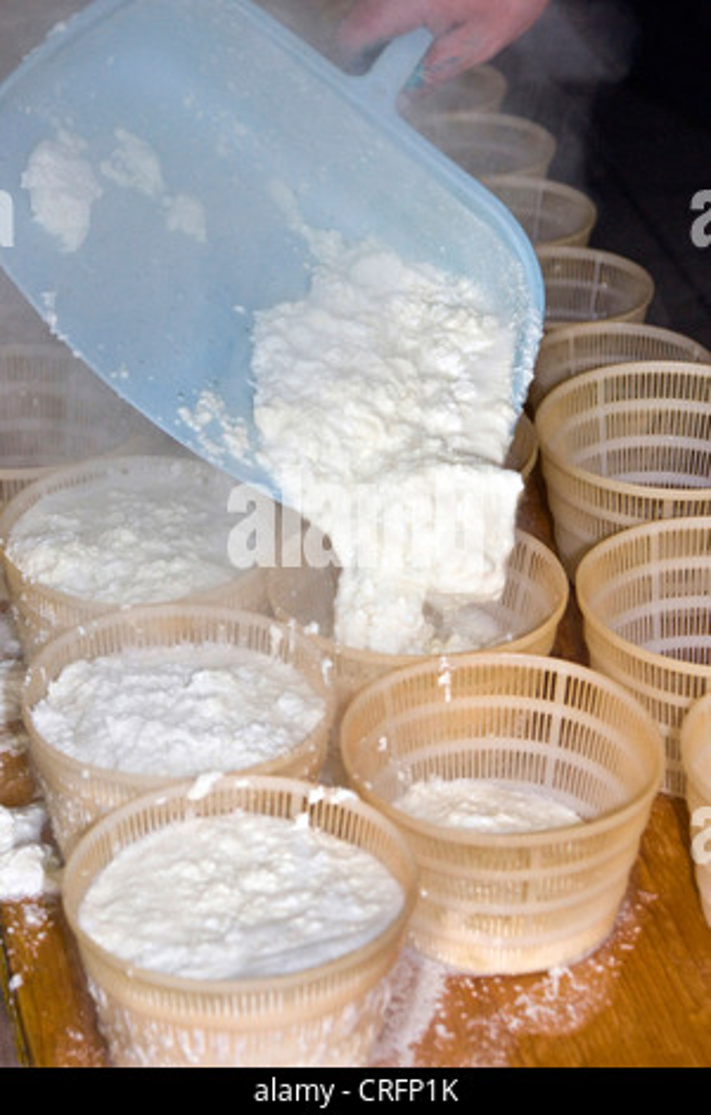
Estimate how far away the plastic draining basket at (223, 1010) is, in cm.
156.0
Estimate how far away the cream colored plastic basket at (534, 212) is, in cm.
339.1
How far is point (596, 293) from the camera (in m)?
3.166
